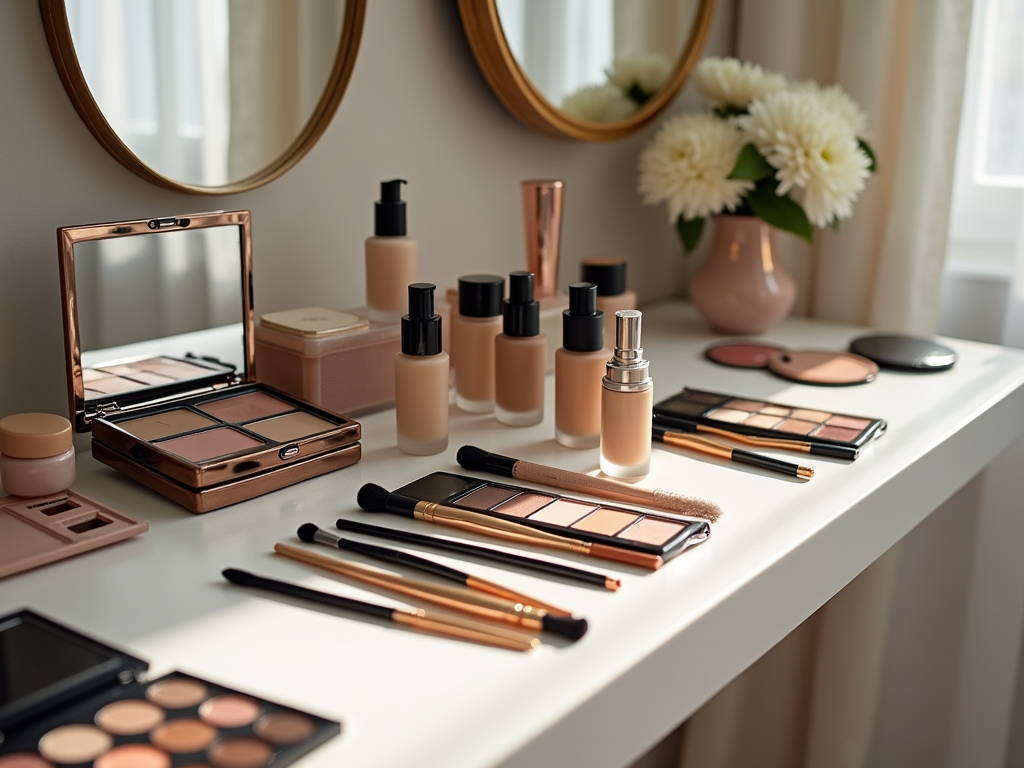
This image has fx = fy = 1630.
- Euclidean the white flower bouquet at column 758, row 153–the eyeshadow palette at column 564, row 515: 450 millimeters
- Euclidean the fluffy blending brush at column 445, row 595–the makeup brush at column 390, row 614: 32 millimeters
- Euclidean the point at column 313, row 242–the point at column 0, row 287: 228 millimeters
- Euclidean the point at column 953, row 327–the point at column 240, row 532: 768 millimeters
- the makeup brush at column 390, row 614 range from camera: 780 millimeters
- the fluffy blending brush at column 445, row 595 distance from viewpoint: 797 millimeters
- depth reading for the eyeshadow palette at column 564, row 515: 884 millimeters
- depth of the white flower bouquet at column 758, row 153: 1226 millimeters
